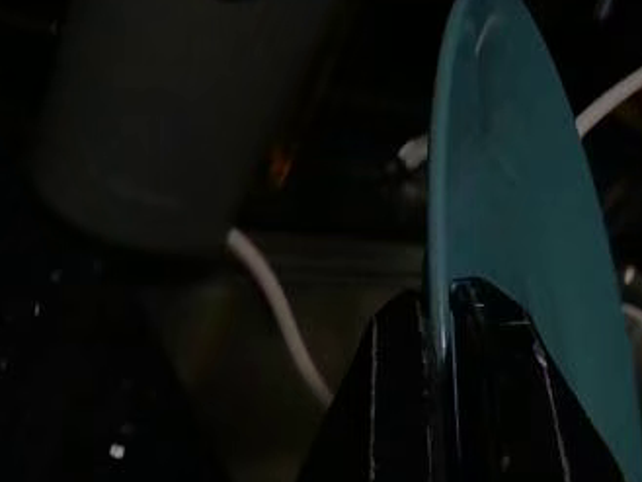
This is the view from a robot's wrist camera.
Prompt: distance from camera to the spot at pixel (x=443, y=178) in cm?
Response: 11.4cm

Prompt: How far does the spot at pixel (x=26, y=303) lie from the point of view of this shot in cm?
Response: 33.5cm

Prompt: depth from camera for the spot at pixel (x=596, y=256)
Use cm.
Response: 23.6cm

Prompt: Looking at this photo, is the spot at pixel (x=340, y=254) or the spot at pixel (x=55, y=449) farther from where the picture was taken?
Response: the spot at pixel (x=340, y=254)

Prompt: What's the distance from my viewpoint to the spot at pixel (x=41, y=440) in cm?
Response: 27.8cm

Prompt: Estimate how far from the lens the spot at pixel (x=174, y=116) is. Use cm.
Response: 36.3cm

